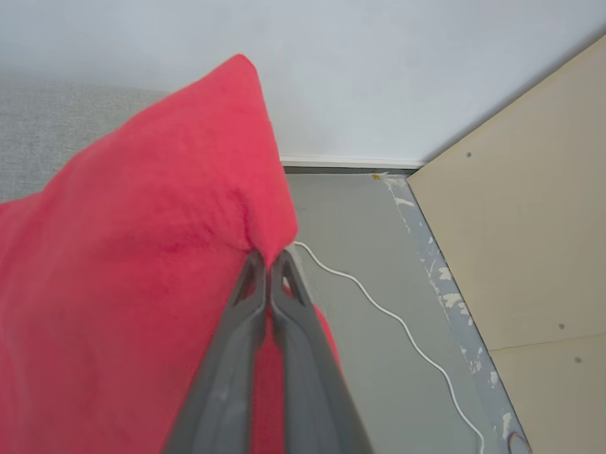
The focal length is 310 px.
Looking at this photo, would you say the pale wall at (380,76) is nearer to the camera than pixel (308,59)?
no
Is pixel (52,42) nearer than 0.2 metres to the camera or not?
no
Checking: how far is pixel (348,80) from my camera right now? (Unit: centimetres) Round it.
Roughly 59 centimetres from the viewpoint.
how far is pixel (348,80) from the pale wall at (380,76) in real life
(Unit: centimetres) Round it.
I get 7 centimetres.
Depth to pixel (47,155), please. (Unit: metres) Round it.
0.25 metres.
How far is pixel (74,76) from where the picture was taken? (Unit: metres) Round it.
I'd say 0.41 metres.
